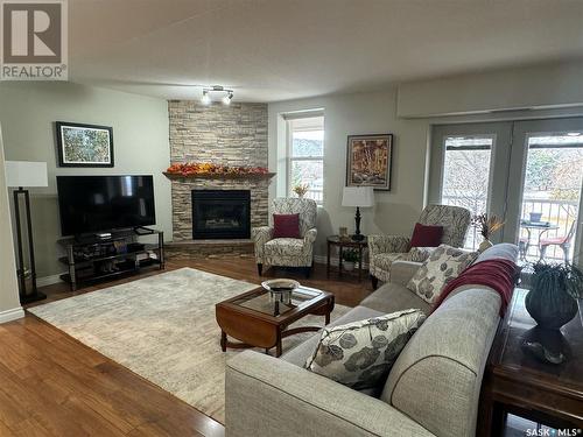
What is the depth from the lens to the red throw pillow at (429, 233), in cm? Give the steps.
Edges: (411, 235), (443, 235)
Actual span across the line of sight ≈ 36.8 cm
Span in pixels = 443 − 411 = 32 px
Focal length ≈ 350 px
Depth = focal length × actual span / span in pixels = 350 × 36.8 / 32 = 402.5 cm
